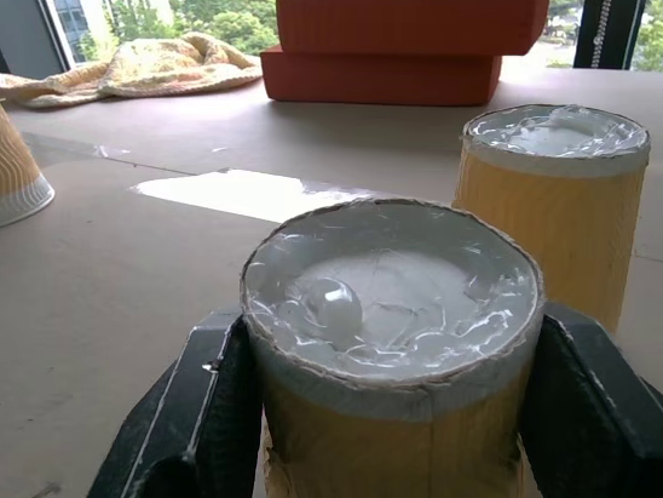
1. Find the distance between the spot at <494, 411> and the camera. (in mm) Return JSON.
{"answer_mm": 71}
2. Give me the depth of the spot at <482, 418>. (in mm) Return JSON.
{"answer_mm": 70}
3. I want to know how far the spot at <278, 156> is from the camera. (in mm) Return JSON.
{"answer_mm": 375}
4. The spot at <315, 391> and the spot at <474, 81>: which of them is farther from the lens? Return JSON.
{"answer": "spot at <474, 81>"}
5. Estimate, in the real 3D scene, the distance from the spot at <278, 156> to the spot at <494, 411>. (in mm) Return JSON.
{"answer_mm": 325}
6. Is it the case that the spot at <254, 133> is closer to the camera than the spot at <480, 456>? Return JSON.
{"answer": false}
